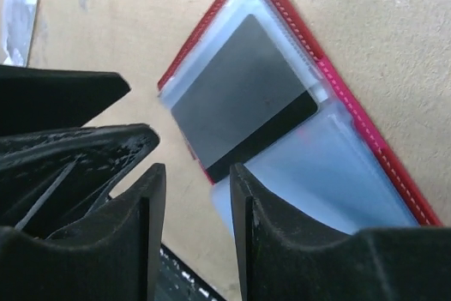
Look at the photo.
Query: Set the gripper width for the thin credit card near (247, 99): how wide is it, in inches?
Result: 2.1 in.
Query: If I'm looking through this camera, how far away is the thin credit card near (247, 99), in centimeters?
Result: 16.6 cm.
